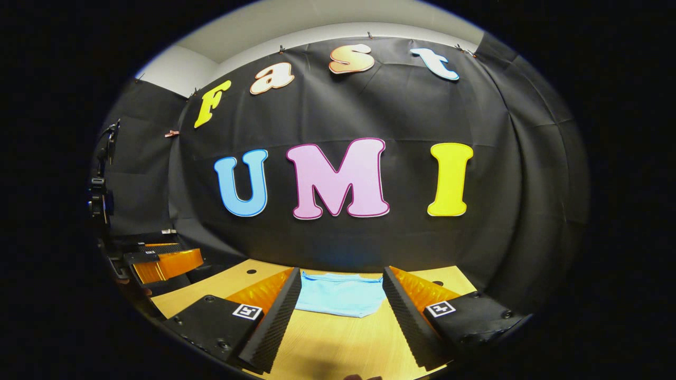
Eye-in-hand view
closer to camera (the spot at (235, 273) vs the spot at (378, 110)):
The spot at (378, 110).
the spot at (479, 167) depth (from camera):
18 inches.
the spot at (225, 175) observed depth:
25 inches.
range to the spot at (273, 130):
23 inches.
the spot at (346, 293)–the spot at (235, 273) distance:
23 inches.
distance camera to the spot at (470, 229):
20 inches.
